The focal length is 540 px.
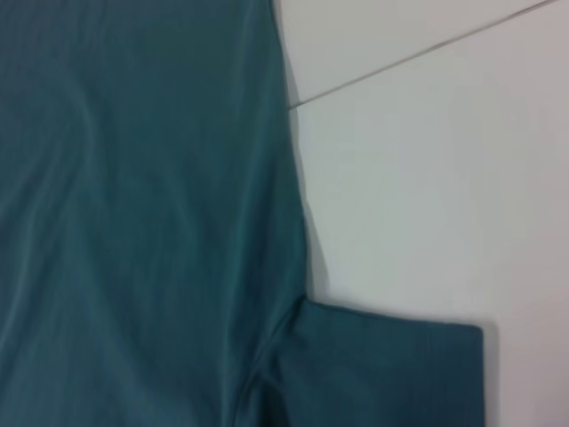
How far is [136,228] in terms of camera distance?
12.56 inches

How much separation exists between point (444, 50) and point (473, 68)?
0.021m

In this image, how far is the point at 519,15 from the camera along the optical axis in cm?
28.4

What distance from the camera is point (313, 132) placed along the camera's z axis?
30.2cm

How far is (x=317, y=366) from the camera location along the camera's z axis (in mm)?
235

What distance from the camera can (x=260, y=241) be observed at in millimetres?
278

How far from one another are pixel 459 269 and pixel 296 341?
0.258 feet

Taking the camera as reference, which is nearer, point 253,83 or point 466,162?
point 466,162

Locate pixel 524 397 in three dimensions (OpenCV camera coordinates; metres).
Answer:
(0.086, 0.067, 0.201)

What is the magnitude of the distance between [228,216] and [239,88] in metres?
0.093

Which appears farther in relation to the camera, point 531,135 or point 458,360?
point 531,135

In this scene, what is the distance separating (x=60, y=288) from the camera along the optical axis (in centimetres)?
32.1

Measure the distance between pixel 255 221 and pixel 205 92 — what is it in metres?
0.113

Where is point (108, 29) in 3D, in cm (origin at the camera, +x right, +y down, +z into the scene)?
(-14.6, -14.9, 43.6)

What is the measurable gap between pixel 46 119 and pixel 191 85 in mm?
129

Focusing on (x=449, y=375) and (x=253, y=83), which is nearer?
(x=449, y=375)

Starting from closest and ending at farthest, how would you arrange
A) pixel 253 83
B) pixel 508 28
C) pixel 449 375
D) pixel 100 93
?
pixel 449 375
pixel 508 28
pixel 253 83
pixel 100 93

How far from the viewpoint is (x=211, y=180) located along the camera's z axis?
0.313 meters

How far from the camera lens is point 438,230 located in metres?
0.244

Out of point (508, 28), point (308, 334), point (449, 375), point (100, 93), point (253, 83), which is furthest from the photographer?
point (100, 93)

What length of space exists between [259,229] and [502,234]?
0.388 feet

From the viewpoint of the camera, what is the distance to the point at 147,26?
41.6 cm

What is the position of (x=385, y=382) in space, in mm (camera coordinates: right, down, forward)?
(39, 68, 221)
